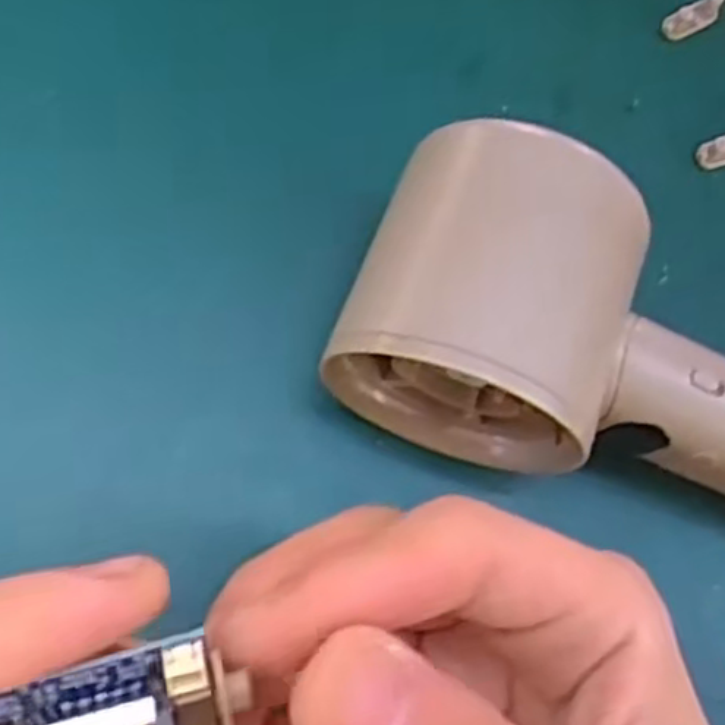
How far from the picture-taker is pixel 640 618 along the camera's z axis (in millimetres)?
172

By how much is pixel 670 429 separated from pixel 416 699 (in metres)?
0.098

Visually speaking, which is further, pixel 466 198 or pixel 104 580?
pixel 466 198

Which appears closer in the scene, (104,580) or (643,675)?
(104,580)

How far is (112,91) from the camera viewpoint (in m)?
0.250

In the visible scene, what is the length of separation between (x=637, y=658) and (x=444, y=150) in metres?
0.109

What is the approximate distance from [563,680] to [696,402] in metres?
0.067

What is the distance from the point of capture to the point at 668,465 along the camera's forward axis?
218 mm

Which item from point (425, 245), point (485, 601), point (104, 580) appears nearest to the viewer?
point (104, 580)

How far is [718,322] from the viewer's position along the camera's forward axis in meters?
0.255

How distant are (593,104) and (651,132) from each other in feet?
0.058

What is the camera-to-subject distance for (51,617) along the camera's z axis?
123 mm

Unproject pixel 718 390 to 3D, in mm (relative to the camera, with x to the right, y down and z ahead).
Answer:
(75, 6, 202)

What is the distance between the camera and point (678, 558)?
9.28 inches

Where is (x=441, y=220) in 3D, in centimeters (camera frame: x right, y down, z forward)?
(1.6, -2.9, 20.1)

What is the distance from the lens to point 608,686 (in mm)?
167

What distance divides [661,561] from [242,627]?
13.7 cm

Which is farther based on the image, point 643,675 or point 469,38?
point 469,38

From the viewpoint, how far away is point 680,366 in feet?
0.663

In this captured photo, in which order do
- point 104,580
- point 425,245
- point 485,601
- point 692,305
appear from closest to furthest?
point 104,580 → point 485,601 → point 425,245 → point 692,305

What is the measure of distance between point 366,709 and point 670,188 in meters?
0.178

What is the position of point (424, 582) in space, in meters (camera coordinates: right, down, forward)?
(0.009, 0.033, 0.148)

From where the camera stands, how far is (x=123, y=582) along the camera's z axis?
5.06 inches
